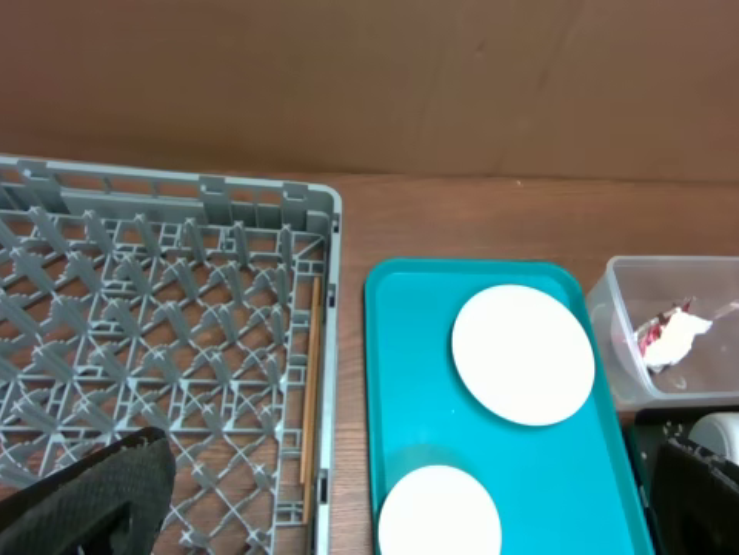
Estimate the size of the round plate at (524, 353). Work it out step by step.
Actual span ~ 17.8 cm
Edges: (523, 287), (523, 424)
Span in the image = 424 - 287 = 137 px
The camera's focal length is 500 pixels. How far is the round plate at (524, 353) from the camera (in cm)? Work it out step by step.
Distance = focal length * actual span / span in the image = 500 * 17.8 / 137 = 65.0 cm
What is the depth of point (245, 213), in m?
0.621
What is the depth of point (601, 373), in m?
0.639
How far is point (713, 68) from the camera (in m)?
0.656
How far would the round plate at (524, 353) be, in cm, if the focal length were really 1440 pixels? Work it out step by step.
Distance = focal length * actual span / span in the image = 1440 * 17.8 / 137 = 187.1 cm
